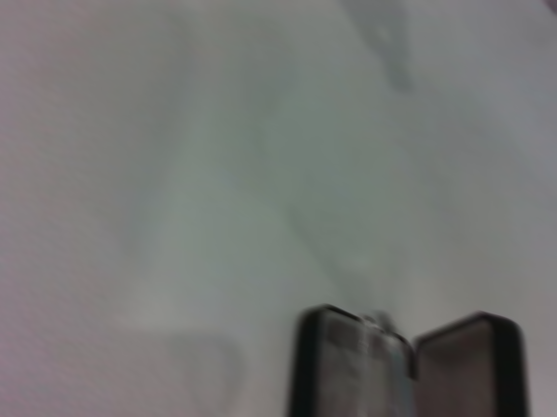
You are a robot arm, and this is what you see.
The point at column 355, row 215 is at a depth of 11.0 inches.
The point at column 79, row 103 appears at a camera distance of 7.4 inches.
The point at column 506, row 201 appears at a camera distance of 16.4 inches.
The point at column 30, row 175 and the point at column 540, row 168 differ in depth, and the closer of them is the point at column 30, row 175.
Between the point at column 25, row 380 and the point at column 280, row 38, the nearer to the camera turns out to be the point at column 25, row 380.
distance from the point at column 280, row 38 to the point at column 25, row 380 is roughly 7.9 inches
